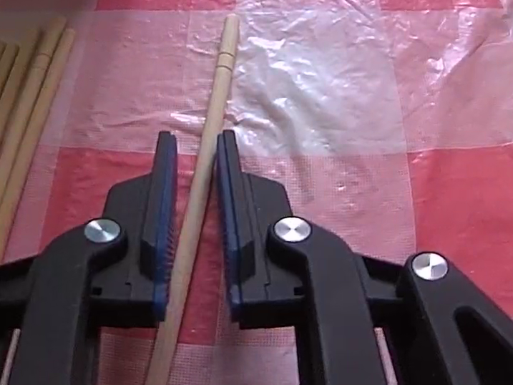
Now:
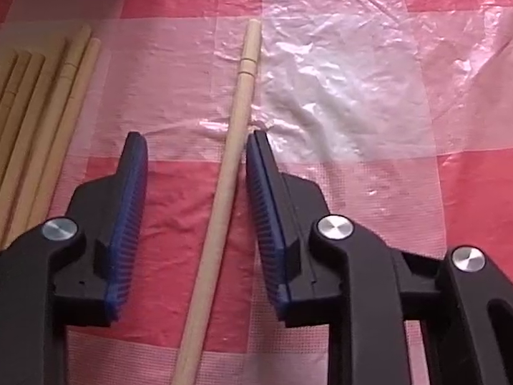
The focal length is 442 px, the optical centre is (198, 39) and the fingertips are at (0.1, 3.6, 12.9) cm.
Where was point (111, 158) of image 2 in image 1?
[82, 149]
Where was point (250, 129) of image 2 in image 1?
[224, 123]
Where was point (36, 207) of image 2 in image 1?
[7, 196]
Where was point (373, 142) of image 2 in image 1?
[344, 138]
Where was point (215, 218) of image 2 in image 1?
[191, 211]
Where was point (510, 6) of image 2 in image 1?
[485, 7]
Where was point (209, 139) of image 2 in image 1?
[180, 131]
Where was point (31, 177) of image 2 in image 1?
[3, 166]
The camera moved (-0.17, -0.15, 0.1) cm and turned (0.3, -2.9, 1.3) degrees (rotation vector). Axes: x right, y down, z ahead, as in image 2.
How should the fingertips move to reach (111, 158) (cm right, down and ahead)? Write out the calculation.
In image 1: (82, 149)
Lens distortion: small
With the camera's turn undone = (82, 149) rotated by (-0.3, 2.9, -1.3) degrees = (108, 152)
Disparity in y = 152 - 158 = -6 px, too small to triangulate
Depth ≈ 13.7 cm
Right of the camera ≈ -2.8 cm
Down from the camera ≈ 3.9 cm
Offset = (right, down, depth) - fingertips = (-2.8, 3.9, 13.7) - (0.1, 3.6, 12.9) = (-2.9, 0.3, 0.8) cm
Would the fingertips close on that exact spot? maybe
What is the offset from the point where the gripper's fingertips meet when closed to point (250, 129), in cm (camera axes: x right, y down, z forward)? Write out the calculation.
In image 1: (224, 123)
Lens distortion: small
With the camera's turn undone = (224, 123) rotated by (-0.3, 2.9, -1.3) degrees = (249, 125)
Disparity in y = 125 - 129 = -4 px, too small to triangulate
Depth ≈ 13.5 cm
Right of the camera = (x - centre x) × depth / focal length = (250 - 198) × 13.5 / 442 = 1.6 cm
Down from the camera = (y - centre y) × depth / focal length = (129 - 39) × 13.5 / 442 = 2.7 cm
Offset = (right, down, depth) - fingertips = (1.6, 2.7, 13.5) - (0.1, 3.6, 12.9) = (1.5, -0.9, 0.6) cm
Would the fingertips close on that exact spot? maybe
